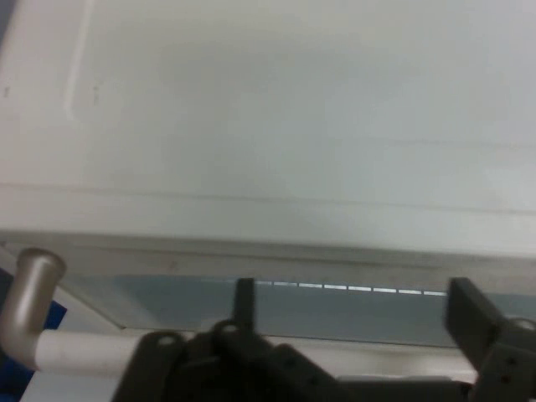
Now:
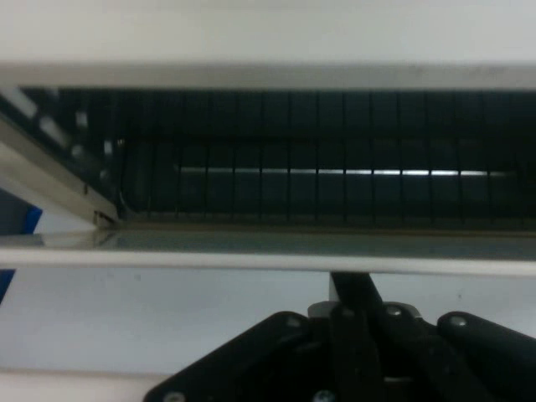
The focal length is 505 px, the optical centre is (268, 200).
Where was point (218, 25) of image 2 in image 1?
[279, 214]
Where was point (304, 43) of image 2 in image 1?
[343, 230]
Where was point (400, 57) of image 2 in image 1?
[414, 245]
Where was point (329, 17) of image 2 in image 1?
[361, 211]
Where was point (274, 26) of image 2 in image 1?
[321, 216]
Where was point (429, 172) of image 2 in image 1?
[422, 293]
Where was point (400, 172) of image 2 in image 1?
[397, 291]
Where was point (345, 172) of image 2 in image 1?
[348, 288]
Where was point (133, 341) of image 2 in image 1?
out of view
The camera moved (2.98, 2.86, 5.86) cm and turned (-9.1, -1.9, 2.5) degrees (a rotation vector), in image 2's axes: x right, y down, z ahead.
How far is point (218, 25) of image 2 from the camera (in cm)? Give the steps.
In image 1: (279, 214)
Lens distortion: small
With the camera's turn undone = (279, 214) rotated by (9.1, 1.9, -2.5) degrees = (295, 133)
Disparity in y = 133 - 25 = 108 px
Pixels from centre = 133 - 200 = -67 px
Depth = (focal length · move down - pixels from centre · move ahead) / disparity = (505 · 2.86 - (-67) · 5.86) / 108 = (1444.3 - (-392.62)) / 108 = 1836.92 / 108 = 17.0 cm
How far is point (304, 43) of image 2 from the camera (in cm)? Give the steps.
In image 1: (343, 230)
Lens distortion: small
With the camera's turn undone = (343, 230) rotated by (9.1, 1.9, -2.5) degrees = (360, 146)
Disparity in y = 146 - 43 = 103 px
Pixels from centre = 146 - 200 = -54 px
Depth = (focal length · move down - pixels from centre · move ahead) / disparity = (505 · 2.86 - (-54) · 5.86) / 103 = (1444.3 - (-316.44)) / 103 = 1760.74 / 103 = 17.1 cm
